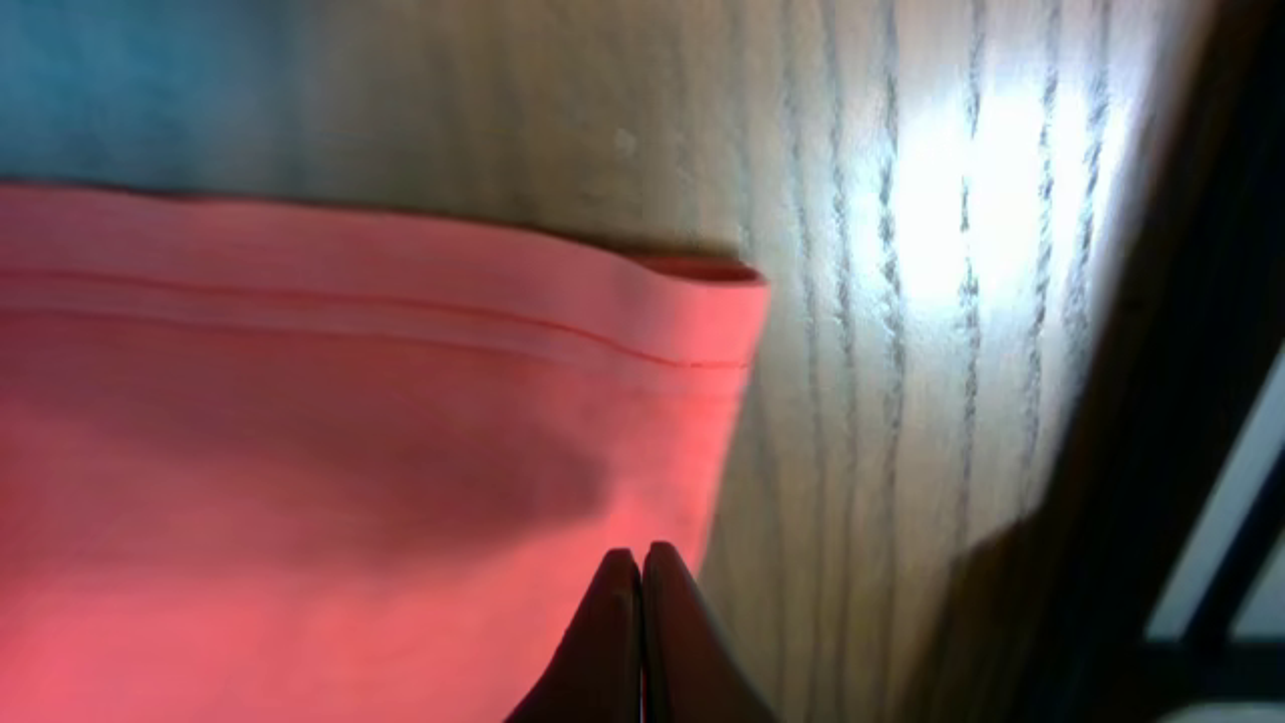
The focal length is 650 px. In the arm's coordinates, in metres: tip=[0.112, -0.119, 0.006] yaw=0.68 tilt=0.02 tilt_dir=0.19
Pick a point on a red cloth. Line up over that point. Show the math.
Red cloth: at (354, 412)
Spot straight below the gripper: (634, 514)
Error right in the image ≈ -0.046 m
Error up in the image ≈ 0.019 m
Image right, in the arm's axes = (cos(yaw), sin(yaw)) = (cos(0.68), sin(0.68)) = (0.778, 0.629)
Image up, in the arm's axes = (-sin(yaw), cos(yaw)) = (-0.629, 0.778)
Move = error right × image right + error up × image up = -0.046 × (0.778, 0.629) + 0.019 × (-0.629, 0.778) = (-0.048, -0.014) m
Goal = tip + move = (0.112, -0.119) + (-0.048, -0.014) = (0.064, -0.133) m
Length of the move = √((-0.048)² + (-0.014)²) = 0.050 m
Lined up already (within 0.02 m)? 0.050 ≥ 0.02, so no
